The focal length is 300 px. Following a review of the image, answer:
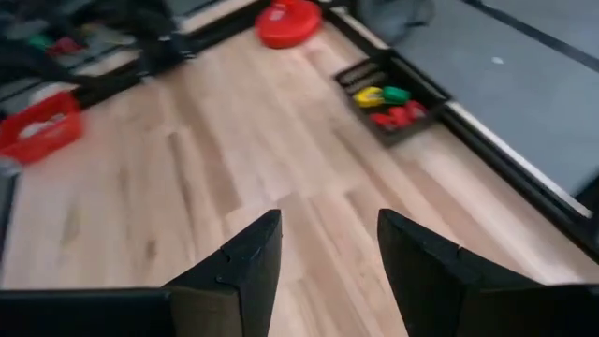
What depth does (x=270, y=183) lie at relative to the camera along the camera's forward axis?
46.6 centimetres

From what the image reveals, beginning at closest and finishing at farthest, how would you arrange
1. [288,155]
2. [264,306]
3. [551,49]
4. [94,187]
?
[264,306] < [288,155] < [94,187] < [551,49]

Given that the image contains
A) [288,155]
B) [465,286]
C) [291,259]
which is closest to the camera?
[465,286]

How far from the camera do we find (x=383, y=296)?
0.344 m

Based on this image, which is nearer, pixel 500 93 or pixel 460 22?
pixel 500 93

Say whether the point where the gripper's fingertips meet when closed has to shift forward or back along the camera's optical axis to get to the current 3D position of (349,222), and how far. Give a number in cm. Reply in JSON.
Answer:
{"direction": "forward", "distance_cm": 29.2}

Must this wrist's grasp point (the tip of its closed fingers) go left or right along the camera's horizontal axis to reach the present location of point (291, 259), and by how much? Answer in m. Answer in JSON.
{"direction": "left", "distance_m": 0.029}

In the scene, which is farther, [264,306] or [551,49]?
[551,49]

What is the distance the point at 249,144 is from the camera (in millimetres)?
519

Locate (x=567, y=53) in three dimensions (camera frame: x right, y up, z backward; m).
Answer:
(1.343, 0.585, -1.536)

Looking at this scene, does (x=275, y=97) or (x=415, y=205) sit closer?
(x=415, y=205)

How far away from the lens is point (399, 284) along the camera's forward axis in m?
0.088

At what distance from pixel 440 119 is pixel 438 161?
0.070 meters

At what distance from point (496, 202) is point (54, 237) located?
0.676 m

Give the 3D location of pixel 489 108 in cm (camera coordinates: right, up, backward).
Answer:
(89.6, 29.1, -146.0)

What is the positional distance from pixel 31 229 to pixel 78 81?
1.049 ft

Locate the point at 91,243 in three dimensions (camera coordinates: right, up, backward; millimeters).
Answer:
(-344, -122, -480)

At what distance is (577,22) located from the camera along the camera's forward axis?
1.635 metres

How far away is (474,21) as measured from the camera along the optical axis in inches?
72.11

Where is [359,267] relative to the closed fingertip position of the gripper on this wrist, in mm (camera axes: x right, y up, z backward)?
(55, -102, -258)

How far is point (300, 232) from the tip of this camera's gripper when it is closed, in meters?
0.309

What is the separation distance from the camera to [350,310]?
34.4cm

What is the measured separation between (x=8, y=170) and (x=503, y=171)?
0.900m

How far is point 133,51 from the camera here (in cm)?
78.8

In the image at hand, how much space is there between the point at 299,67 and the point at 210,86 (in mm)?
192

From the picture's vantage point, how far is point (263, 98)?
0.576 m

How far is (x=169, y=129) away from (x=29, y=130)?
0.339 m
